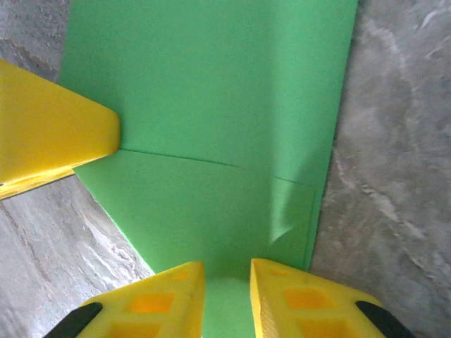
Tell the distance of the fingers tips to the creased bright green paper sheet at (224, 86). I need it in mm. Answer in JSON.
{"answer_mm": 62}
